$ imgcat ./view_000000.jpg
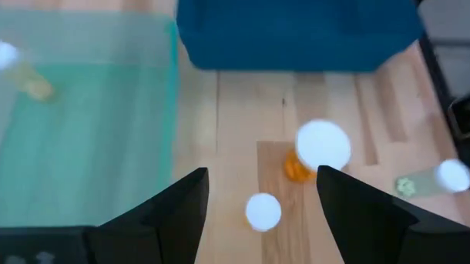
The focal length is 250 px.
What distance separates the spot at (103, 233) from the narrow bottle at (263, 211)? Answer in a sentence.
The narrow bottle at (263, 211) lies at a distance from the spot at (103, 233) of about 15.2 cm.
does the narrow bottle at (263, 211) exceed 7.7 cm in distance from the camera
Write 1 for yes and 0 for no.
1
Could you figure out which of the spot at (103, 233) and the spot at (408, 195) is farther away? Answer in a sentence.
Seen from the camera, of the spot at (103, 233) and the spot at (408, 195) the further one is the spot at (408, 195).
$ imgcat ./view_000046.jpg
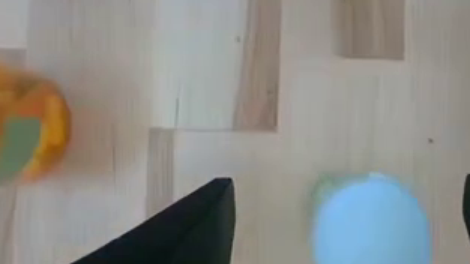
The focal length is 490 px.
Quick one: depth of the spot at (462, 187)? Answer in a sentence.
The distance from the camera to the spot at (462, 187) comes out to 16.0 cm.
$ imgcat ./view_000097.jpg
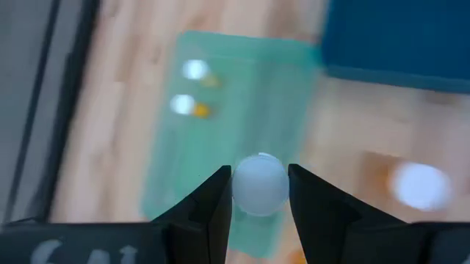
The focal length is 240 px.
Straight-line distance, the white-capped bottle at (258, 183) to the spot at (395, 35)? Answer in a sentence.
From the white-capped bottle at (258, 183) to the spot at (395, 35) it is 31.9 cm.
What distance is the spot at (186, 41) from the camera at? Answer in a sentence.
The estimated depth of the spot at (186, 41) from the camera is 38.8 cm.
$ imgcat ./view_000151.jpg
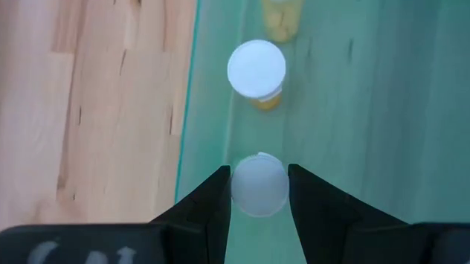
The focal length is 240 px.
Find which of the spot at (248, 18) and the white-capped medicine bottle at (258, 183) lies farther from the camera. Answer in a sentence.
Comparing how far the spot at (248, 18) and the white-capped medicine bottle at (258, 183) are from the camera, the farther is the spot at (248, 18).
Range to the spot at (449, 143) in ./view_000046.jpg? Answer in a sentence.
Judging by eye, the spot at (449, 143) in ./view_000046.jpg is 16.1 cm from the camera.
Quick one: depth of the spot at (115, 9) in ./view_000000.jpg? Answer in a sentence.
The picture puts the spot at (115, 9) in ./view_000000.jpg at a depth of 32.2 cm.
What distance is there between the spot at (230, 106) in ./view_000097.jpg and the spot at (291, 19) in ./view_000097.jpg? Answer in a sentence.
The real-world distance between the spot at (230, 106) in ./view_000097.jpg and the spot at (291, 19) in ./view_000097.jpg is approximately 15.3 cm.
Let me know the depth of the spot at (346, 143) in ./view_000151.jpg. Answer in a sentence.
The camera is separated from the spot at (346, 143) in ./view_000151.jpg by 15.9 cm.
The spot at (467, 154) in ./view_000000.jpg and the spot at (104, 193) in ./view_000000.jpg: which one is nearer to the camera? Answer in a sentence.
Of the spot at (467, 154) in ./view_000000.jpg and the spot at (104, 193) in ./view_000000.jpg, the camera is closer to the spot at (104, 193) in ./view_000000.jpg.
